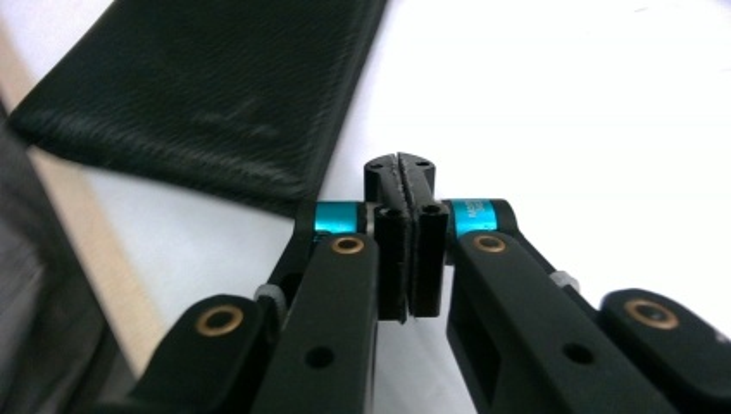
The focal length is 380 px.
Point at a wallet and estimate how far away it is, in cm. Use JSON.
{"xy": [193, 99], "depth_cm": 13.1}
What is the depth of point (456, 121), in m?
0.136
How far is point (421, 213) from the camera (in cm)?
8.2
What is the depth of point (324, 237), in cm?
7.8
